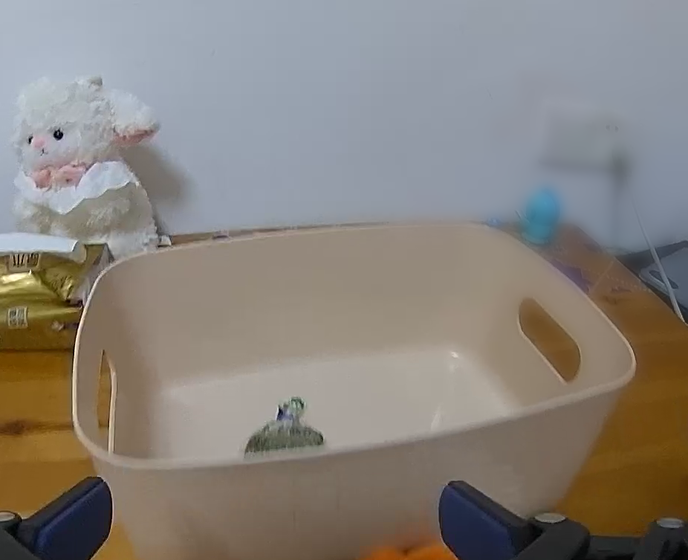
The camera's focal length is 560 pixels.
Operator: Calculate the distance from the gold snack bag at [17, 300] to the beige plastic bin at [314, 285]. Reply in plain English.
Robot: They're about 273 mm apart.
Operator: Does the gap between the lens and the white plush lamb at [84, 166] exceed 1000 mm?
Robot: Nope
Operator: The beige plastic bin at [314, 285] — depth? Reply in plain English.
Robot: Roughly 417 mm.
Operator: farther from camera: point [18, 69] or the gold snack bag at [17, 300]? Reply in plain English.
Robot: Point [18, 69], I'd say.
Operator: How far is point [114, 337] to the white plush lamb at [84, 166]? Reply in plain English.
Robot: That's roughly 253 mm.
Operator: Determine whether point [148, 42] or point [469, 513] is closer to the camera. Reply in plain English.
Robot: Point [469, 513] is closer to the camera.
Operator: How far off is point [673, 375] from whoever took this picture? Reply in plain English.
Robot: Point [673, 375] sits about 474 mm away.
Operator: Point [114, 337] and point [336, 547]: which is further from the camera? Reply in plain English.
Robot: Point [114, 337] is further.
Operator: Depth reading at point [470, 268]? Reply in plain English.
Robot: Roughly 439 mm.
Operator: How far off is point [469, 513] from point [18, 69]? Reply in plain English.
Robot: Best guess: 654 mm.
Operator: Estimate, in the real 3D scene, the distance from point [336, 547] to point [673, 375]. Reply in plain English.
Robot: Best guess: 398 mm.
